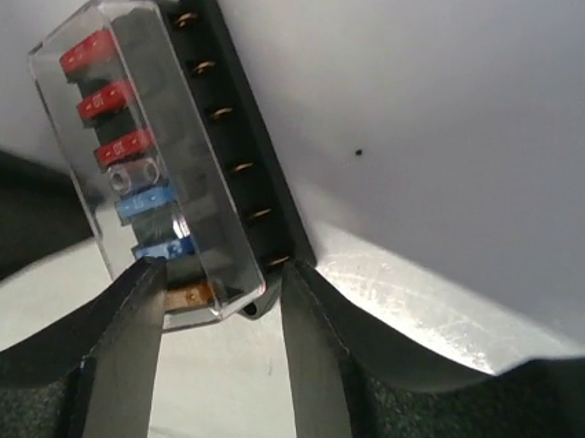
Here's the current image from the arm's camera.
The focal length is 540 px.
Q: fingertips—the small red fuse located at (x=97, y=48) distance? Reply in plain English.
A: From the end effector fingertips to the small red fuse located at (x=97, y=48) it is 70 millimetres.
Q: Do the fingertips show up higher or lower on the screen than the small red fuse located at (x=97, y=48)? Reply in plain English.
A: In the image, the fingertips appear lower than the small red fuse located at (x=97, y=48).
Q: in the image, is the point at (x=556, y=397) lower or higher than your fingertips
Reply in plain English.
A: The point at (x=556, y=397) is lower in the image.
